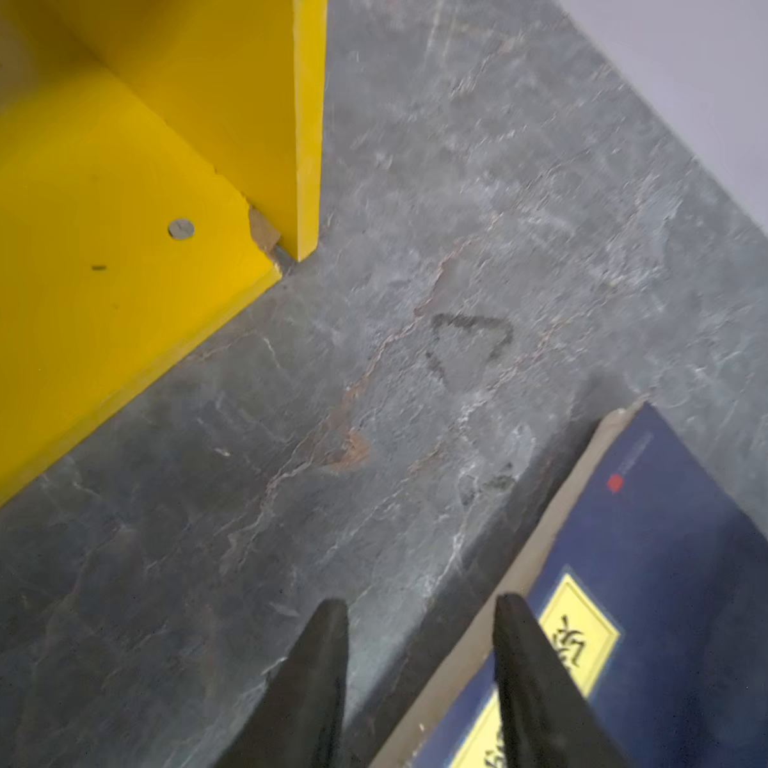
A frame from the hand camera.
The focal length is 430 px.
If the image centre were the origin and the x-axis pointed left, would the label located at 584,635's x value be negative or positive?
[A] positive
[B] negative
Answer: B
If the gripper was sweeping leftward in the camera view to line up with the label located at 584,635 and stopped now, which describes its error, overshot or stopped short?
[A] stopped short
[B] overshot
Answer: B
